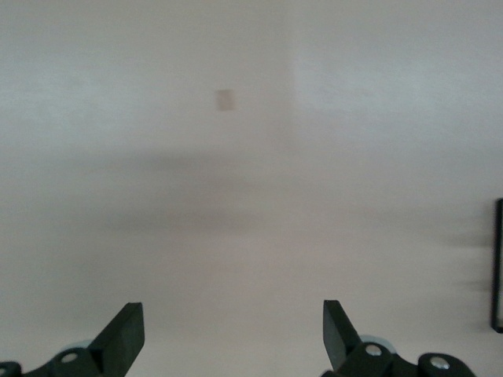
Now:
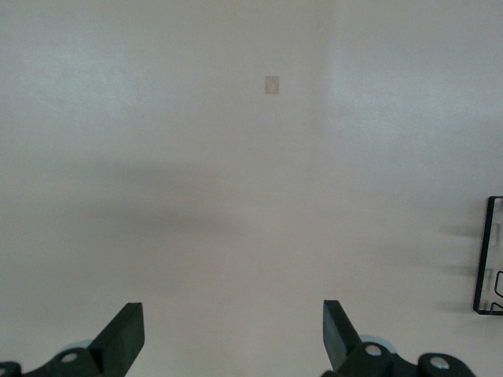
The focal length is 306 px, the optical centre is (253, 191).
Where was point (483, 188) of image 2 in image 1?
[488, 190]
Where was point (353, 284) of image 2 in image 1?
[349, 312]
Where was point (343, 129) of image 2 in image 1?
[315, 140]
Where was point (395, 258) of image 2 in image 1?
[394, 279]
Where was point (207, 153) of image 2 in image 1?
[164, 186]
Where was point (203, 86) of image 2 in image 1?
[149, 110]
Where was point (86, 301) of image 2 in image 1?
hidden
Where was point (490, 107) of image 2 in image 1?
[487, 95]
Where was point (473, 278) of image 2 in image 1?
[487, 292]
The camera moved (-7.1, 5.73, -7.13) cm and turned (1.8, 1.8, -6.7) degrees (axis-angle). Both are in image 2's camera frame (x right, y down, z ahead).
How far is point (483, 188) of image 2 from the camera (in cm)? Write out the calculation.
Same point in image 1: (488, 190)
Lens distortion: small
Without the rotation = (488, 190) rotated by (-1.8, -1.8, 6.7) degrees = (471, 226)
Parallax in y = 226 − 188 = 38 px
Pixels from centre = 226 − 191 = 35 px
Depth = (focal length × move down − pixels from centre × move ahead) / parallax = (306 × 5.73 − 35 × (-7.13)) / 38 = (1753.38 − (-249.55)) / 38 = 2002.93 / 38 = 52.7 cm
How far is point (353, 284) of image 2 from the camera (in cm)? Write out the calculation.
Same point in image 1: (349, 312)
Lens distortion: small
Without the rotation = (349, 312) rotated by (-1.8, -1.8, 6.7) degrees = (324, 332)
Parallax in y = 332 − 284 = 48 px
Pixels from centre = 332 − 191 = 141 px
Depth = (focal length × move down − pixels from centre × move ahead) / parallax = (306 × 5.73 − 141 × (-7.13)) / 48 = (1753.38 − (-1005.33)) / 48 = 2758.71 / 48 = 57.5 cm
